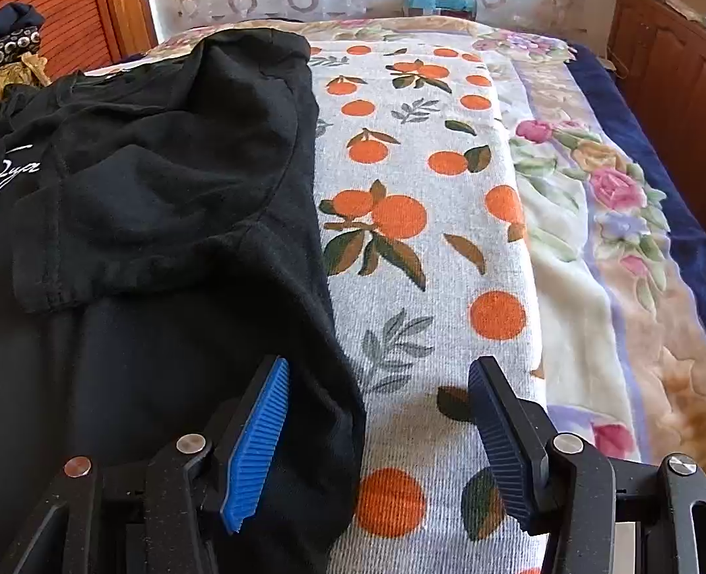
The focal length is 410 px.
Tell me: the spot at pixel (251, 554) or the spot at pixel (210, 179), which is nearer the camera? spot at pixel (251, 554)
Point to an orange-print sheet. (421, 234)
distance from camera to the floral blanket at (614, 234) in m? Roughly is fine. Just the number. 0.52
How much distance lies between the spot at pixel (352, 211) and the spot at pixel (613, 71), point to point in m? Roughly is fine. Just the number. 2.02
